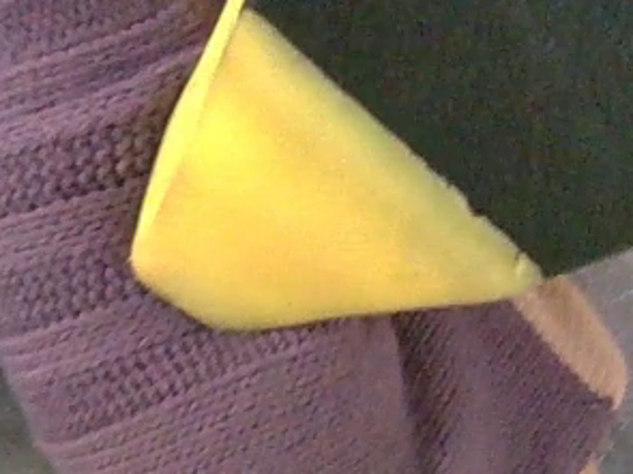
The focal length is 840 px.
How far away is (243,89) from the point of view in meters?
0.067

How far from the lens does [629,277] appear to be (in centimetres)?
19.4

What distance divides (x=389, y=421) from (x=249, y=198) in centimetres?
3.7

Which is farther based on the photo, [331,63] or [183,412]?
[183,412]

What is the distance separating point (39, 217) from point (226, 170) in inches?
1.04

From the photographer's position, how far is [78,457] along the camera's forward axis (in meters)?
0.092

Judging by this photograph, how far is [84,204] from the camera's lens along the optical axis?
0.290ft

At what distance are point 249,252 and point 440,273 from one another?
0.062 feet

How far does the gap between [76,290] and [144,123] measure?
0.020 meters

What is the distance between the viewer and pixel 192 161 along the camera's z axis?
7.5 cm

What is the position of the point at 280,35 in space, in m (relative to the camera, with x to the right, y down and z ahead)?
(-0.003, -0.015, 0.064)

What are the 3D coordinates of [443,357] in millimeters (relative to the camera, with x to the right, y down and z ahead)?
(16, 15, 107)

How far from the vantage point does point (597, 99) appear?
62 mm

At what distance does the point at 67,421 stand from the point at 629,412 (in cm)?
14.9

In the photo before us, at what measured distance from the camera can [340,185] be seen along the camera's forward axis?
71 mm

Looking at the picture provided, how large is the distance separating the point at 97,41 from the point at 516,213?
0.047 metres

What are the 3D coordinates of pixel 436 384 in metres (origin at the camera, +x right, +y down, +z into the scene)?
(0.015, 0.018, 0.106)

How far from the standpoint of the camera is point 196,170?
75mm

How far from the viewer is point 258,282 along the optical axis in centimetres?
8.5

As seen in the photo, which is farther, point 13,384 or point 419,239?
point 13,384
